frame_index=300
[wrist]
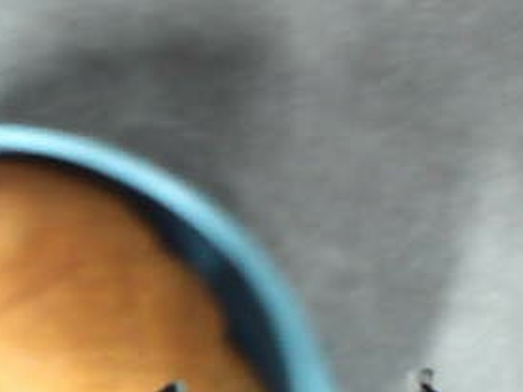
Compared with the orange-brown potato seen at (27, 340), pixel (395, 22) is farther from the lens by 4.5cm.
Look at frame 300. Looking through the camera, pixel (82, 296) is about 14.2cm away.
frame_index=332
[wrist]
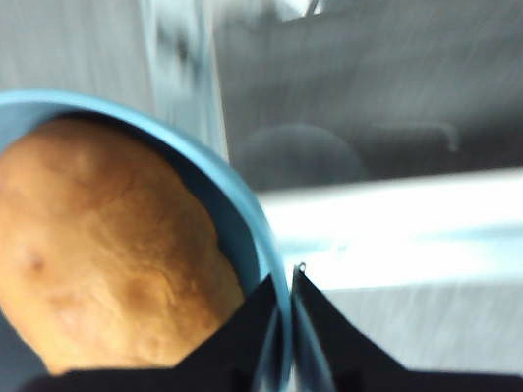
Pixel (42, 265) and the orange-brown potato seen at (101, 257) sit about 1.5cm from each other.
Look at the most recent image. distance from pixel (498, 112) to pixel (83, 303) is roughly 19.9cm
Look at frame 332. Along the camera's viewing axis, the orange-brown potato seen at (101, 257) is 11.7cm out.
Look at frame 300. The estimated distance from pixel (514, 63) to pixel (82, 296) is 10.3cm.
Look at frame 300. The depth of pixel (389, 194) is 19.0cm.
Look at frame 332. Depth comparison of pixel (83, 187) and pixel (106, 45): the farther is pixel (106, 45).
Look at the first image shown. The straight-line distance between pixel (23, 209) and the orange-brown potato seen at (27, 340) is 2.3cm.
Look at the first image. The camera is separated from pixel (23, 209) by 14.8cm.
